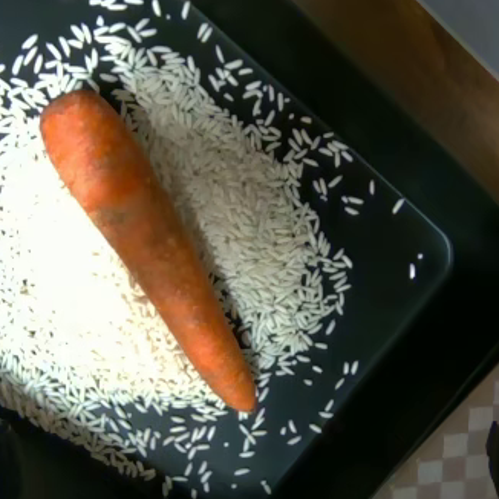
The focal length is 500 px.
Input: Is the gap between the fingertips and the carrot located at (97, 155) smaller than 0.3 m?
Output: yes
